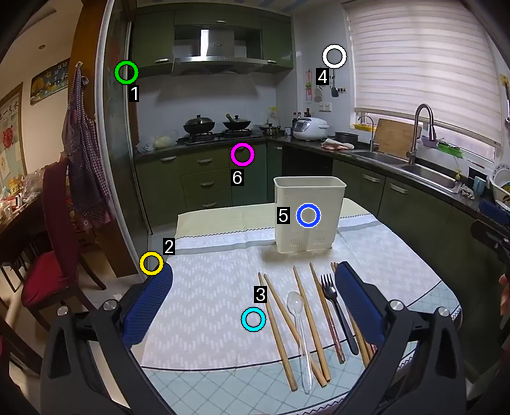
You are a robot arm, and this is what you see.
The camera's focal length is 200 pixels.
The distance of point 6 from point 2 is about one hundred thirty centimetres.
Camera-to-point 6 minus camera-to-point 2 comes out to forty-five centimetres.
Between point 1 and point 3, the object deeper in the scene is point 1.
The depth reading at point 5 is thirty-nine centimetres.
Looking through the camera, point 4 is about one hundred thirty-eight centimetres away.
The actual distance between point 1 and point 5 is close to one hundred eighty-five centimetres.
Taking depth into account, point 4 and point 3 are two hundred seventeen centimetres apart.
